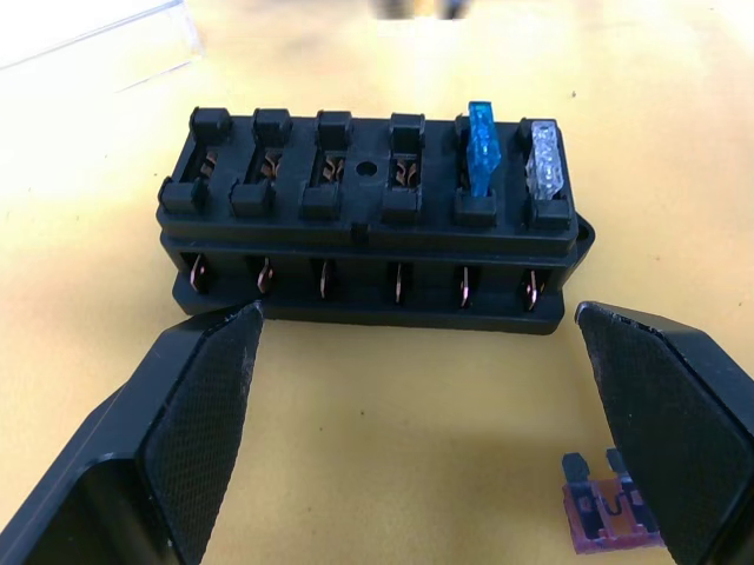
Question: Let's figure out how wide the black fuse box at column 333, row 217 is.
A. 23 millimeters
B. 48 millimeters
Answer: B

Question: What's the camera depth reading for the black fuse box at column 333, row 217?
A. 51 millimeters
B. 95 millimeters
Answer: B

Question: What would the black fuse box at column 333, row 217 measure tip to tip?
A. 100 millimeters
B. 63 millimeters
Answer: A

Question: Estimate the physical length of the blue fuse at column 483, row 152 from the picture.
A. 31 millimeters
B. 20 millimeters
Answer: B

